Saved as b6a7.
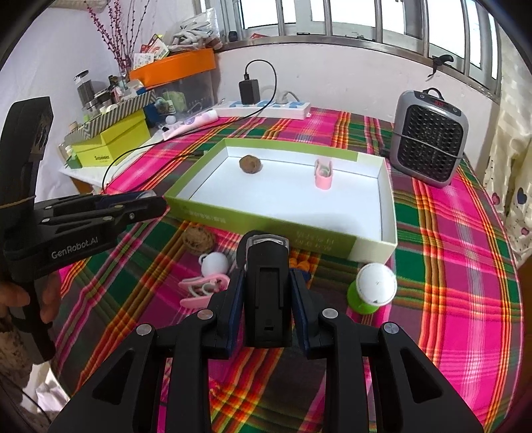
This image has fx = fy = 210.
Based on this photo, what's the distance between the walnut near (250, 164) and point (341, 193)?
About 12.5 cm.

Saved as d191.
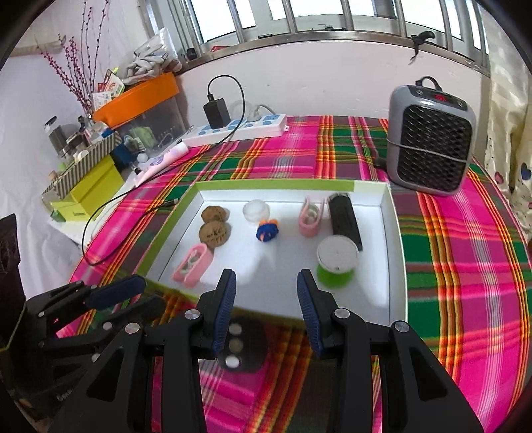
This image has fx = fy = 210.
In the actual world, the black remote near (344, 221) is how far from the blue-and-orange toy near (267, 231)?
About 7.6 cm.

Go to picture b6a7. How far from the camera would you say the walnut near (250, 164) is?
About 26.7 cm.

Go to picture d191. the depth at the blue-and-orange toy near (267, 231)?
About 20.3 cm.

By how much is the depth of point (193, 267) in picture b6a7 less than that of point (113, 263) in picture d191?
6.0 cm.

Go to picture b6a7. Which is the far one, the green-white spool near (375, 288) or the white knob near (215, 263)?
The white knob.

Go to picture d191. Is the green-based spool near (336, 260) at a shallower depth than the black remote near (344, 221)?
Yep.

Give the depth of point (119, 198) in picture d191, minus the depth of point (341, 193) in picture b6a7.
14.3 cm.

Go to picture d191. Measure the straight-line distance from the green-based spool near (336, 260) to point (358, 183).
About 9.6 cm.

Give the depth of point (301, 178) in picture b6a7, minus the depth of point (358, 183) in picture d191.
6.6 cm.

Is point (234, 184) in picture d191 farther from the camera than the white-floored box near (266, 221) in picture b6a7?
Yep.

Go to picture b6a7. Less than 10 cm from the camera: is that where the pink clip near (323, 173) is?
Nope.

